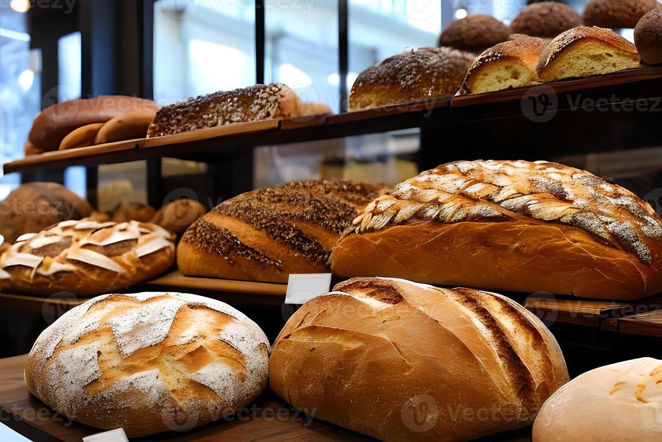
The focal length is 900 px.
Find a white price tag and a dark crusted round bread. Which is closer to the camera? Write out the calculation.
White price tag: at (306, 287), depth: about 120.7 cm
Dark crusted round bread: at (474, 33), depth: about 137.3 cm
Compare the depths: 120.7 < 137.3
Answer: white price tag
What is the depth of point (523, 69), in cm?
113.4
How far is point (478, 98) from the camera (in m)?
1.120
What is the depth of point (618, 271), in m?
1.009
